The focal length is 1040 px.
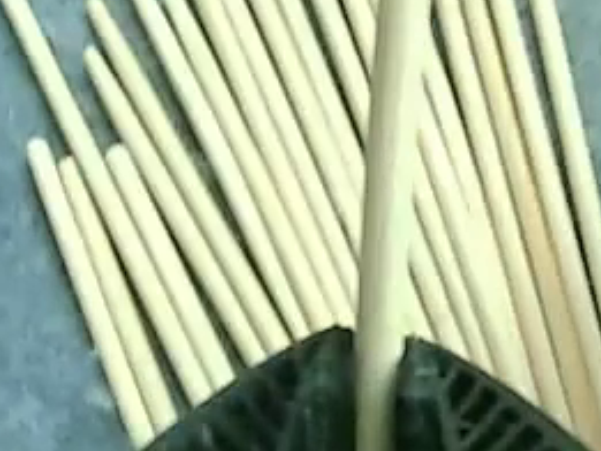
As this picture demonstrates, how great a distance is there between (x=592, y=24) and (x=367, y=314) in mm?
158

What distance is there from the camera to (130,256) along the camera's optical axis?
254 millimetres

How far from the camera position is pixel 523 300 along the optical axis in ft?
0.78

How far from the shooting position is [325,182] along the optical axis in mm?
252

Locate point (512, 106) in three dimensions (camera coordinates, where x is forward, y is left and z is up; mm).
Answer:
(252, -52, 29)

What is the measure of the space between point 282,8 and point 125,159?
0.06m

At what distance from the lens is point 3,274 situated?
0.869 feet

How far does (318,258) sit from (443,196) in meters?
0.03

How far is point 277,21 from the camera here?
265mm

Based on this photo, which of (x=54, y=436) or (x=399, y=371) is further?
(x=54, y=436)

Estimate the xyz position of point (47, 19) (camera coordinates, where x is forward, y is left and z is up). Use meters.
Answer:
(0.281, 0.066, 0.054)

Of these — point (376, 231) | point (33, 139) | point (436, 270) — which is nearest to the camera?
point (376, 231)

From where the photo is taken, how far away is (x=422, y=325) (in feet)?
0.79

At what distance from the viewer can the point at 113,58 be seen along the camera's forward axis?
27.0cm

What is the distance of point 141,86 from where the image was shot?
0.27 meters

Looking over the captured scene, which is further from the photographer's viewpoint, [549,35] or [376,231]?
[549,35]

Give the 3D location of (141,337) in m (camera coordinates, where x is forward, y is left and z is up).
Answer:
(0.252, 0.036, -0.026)

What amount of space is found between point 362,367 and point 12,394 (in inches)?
5.89

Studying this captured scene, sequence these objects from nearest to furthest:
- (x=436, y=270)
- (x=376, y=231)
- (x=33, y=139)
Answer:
(x=376, y=231) < (x=436, y=270) < (x=33, y=139)

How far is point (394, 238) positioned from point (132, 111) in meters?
0.15

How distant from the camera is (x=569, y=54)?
0.26m

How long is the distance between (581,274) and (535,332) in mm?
17
